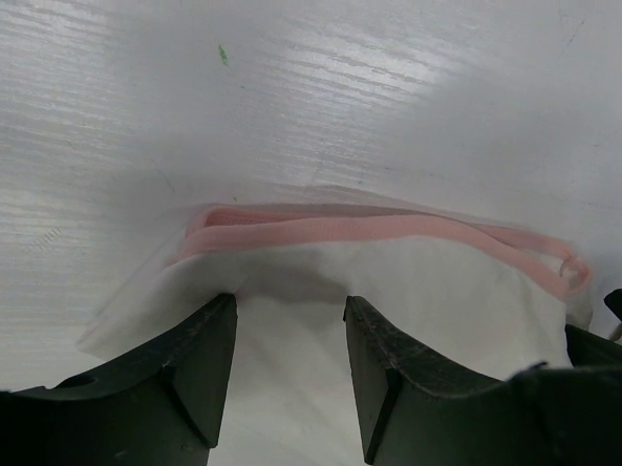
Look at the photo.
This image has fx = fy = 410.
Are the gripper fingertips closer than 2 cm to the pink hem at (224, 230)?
no
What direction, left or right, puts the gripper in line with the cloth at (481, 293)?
The answer is right.
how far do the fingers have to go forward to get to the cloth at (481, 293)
Close to 0.023 m.
